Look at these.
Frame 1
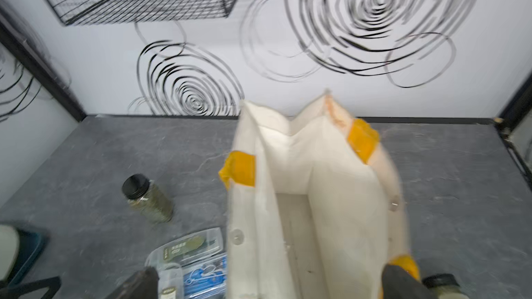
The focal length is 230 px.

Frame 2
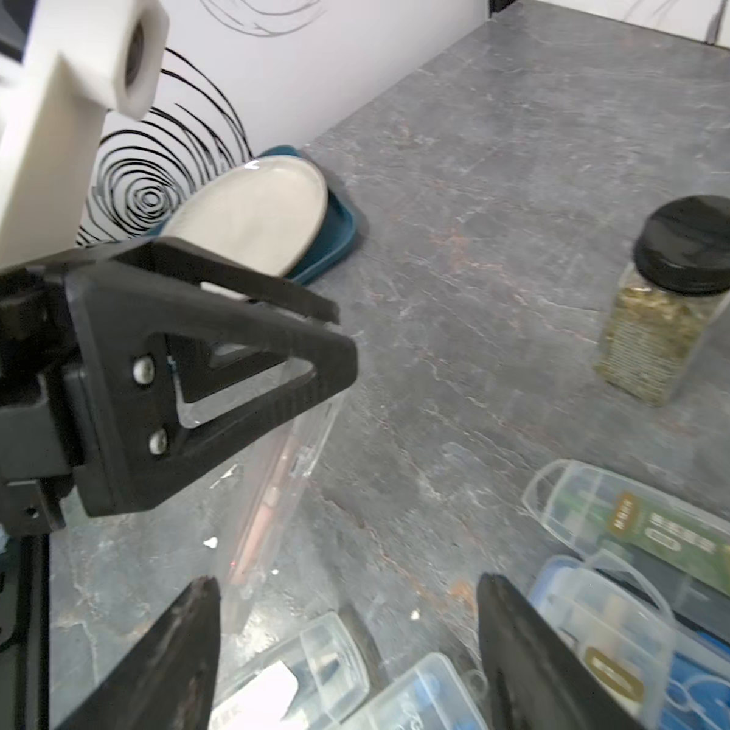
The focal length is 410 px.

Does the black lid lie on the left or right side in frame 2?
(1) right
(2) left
1

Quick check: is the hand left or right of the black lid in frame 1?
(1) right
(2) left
1

